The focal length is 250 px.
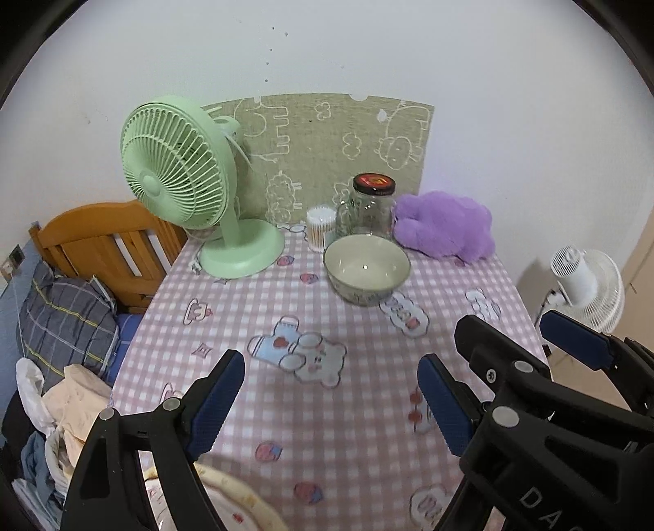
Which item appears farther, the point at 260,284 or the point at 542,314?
the point at 542,314

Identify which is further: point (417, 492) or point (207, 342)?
point (207, 342)

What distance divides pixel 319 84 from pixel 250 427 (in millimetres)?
531

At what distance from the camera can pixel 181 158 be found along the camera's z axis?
221 millimetres

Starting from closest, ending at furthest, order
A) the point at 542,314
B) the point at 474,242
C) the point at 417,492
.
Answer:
the point at 417,492 < the point at 474,242 < the point at 542,314

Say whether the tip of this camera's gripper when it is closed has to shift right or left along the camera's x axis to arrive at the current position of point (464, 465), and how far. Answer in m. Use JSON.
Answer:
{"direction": "right", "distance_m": 0.037}

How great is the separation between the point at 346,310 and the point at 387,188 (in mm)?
205

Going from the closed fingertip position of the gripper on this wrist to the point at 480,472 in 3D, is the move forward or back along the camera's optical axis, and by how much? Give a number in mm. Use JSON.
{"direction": "back", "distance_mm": 89}

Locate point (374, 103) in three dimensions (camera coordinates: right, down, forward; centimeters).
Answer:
(7.9, -32.3, 35.7)

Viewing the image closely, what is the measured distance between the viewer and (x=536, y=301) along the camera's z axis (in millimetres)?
718

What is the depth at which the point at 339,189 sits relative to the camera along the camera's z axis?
48.9 cm

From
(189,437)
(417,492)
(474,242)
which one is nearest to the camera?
(189,437)

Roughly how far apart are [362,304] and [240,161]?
1.208ft

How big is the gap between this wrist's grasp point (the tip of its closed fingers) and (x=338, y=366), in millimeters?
201

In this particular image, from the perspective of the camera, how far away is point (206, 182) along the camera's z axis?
25.7 cm

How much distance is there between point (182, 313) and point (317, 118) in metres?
0.416

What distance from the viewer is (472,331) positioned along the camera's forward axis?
0.302 feet

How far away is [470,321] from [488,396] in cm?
28.0

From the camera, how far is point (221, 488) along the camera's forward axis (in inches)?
6.63

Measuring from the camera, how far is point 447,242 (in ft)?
1.440

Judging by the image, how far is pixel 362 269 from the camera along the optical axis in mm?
404

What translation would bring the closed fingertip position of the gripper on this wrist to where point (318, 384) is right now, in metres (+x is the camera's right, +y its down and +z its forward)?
(-0.014, 0.090, 0.170)

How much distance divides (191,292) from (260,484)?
1.086 feet

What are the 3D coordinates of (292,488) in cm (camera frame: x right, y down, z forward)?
(-4.1, 22.3, 20.8)

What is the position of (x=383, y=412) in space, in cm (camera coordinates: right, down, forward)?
(6.5, 15.5, 27.4)

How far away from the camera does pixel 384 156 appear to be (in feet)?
1.416
